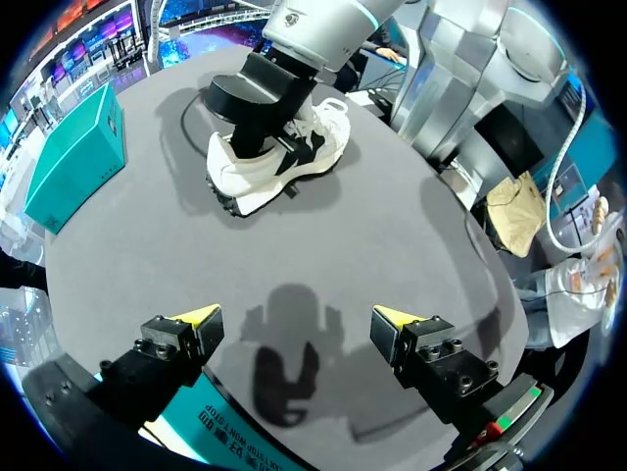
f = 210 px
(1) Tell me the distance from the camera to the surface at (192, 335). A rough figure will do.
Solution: 7 centimetres
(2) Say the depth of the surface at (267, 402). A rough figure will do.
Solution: 21 centimetres
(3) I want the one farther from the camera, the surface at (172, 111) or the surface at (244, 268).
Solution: the surface at (172, 111)
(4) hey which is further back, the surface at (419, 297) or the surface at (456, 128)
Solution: the surface at (456, 128)
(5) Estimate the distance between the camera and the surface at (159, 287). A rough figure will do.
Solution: 25 centimetres
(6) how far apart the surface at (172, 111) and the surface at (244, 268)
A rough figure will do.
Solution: 49 centimetres
